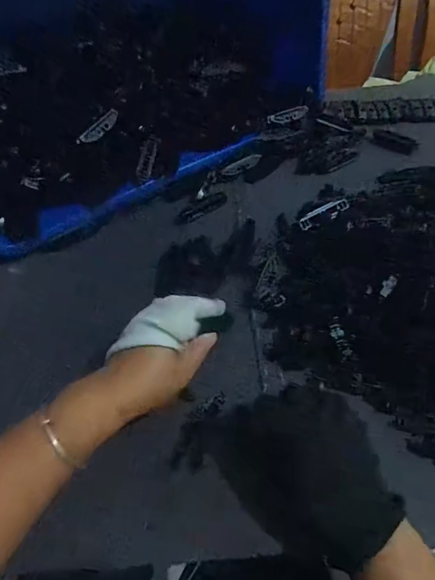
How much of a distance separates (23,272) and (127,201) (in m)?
0.17

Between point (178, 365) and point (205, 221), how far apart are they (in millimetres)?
289

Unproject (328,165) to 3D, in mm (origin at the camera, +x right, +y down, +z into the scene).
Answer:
(175, -196, 643)

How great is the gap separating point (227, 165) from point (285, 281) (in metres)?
0.25

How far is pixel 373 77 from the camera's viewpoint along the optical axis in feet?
4.67

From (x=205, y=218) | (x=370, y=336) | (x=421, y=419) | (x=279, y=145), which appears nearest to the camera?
(x=421, y=419)

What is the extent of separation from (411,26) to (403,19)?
3.7cm

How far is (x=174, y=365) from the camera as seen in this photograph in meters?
0.34

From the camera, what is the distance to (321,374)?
1.282 ft

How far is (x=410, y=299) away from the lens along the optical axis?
39.6 centimetres

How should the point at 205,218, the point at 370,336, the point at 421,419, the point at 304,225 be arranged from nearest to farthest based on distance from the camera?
the point at 421,419
the point at 370,336
the point at 304,225
the point at 205,218

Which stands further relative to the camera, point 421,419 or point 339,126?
point 339,126

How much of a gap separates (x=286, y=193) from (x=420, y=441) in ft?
1.27

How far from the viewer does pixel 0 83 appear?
0.58 m

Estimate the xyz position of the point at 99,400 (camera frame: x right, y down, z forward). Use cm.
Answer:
(-8.9, 8.4, 31.1)

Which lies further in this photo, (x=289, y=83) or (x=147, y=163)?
(x=289, y=83)

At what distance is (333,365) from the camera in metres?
0.39

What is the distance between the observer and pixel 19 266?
523 millimetres

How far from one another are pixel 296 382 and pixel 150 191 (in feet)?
1.18

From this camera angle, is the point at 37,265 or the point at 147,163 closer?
the point at 37,265

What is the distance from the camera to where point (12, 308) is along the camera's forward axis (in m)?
0.51

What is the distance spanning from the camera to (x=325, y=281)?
0.46 m

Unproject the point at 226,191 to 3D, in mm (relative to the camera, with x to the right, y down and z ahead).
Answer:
(13, -147, 610)
